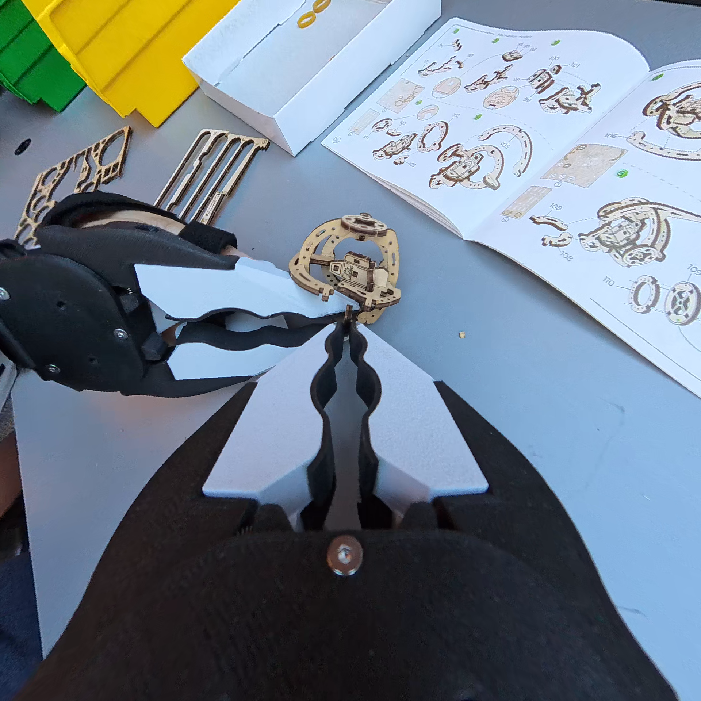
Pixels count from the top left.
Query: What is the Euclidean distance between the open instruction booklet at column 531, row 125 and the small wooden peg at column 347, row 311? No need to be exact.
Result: 0.16 m.
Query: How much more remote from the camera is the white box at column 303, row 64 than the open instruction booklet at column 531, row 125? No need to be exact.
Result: 0.11 m.
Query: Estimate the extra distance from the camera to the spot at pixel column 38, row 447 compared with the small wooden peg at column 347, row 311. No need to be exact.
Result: 0.08 m.
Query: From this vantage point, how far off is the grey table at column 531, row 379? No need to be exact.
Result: 0.14 m.
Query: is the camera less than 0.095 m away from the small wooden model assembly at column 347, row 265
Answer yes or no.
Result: No.
